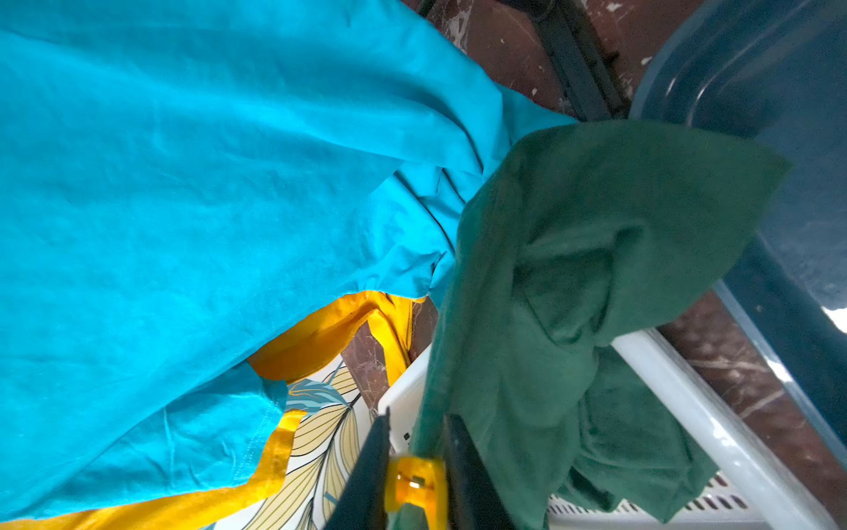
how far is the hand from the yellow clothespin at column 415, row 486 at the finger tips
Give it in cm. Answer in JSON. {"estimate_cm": 1.8}
